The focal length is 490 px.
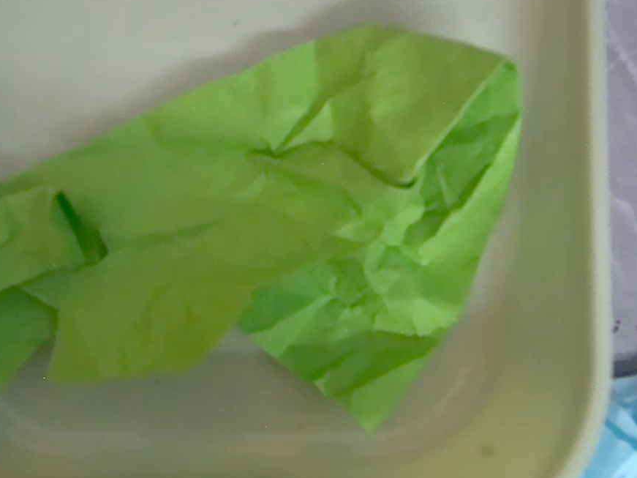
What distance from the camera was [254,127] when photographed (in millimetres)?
86

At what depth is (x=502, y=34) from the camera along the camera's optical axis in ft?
0.35

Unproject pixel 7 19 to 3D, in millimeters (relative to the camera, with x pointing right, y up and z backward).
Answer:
(-59, 39, -85)

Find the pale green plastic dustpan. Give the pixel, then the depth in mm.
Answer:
(31, 0), 87 mm

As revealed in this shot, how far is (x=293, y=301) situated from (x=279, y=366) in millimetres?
15

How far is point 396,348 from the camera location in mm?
93

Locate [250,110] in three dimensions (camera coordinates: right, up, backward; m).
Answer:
(-0.013, 0.021, -0.086)

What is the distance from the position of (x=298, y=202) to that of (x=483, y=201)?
3.4 centimetres

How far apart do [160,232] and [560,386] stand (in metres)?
0.07

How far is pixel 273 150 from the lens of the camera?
8.7 cm

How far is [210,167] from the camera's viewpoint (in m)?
0.08

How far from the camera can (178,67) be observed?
0.308ft

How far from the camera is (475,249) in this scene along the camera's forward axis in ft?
0.32

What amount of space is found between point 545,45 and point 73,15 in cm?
8.9

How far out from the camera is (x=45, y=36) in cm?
8.7
